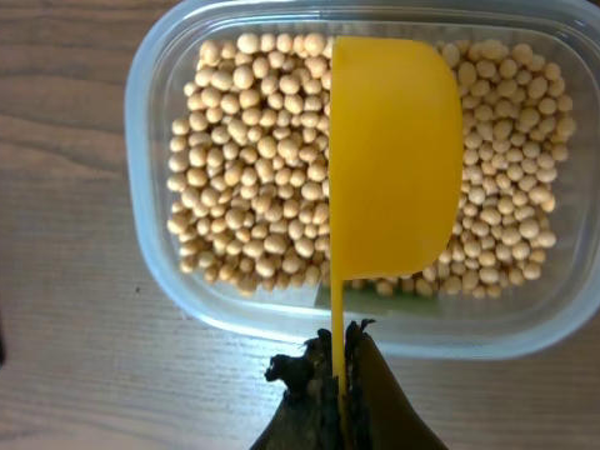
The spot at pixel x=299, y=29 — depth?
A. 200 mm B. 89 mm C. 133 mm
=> C
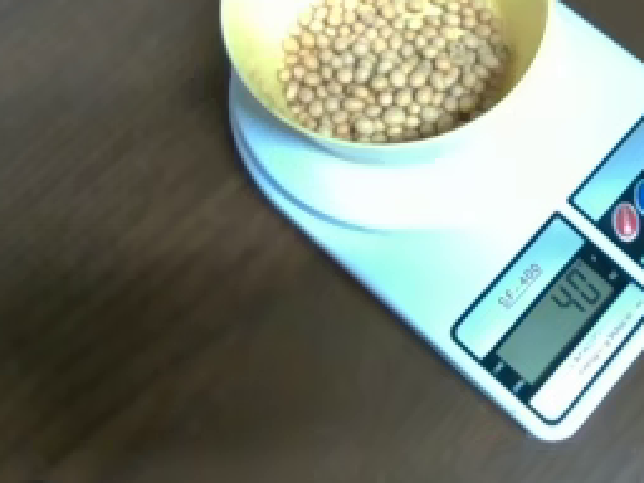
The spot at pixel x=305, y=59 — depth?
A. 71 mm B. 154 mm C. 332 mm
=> C
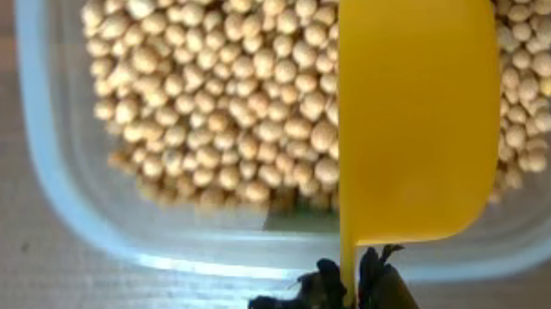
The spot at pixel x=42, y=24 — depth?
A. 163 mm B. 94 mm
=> A
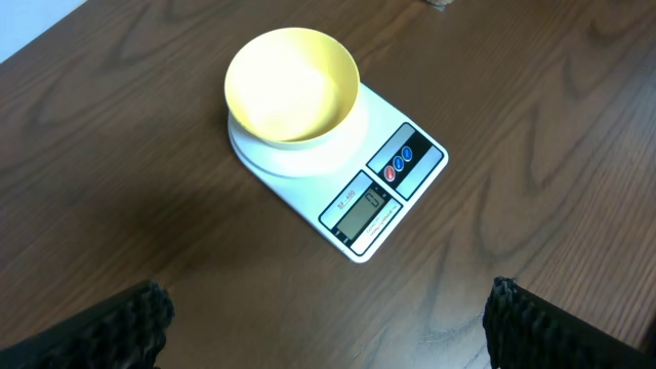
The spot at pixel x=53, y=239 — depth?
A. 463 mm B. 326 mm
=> B
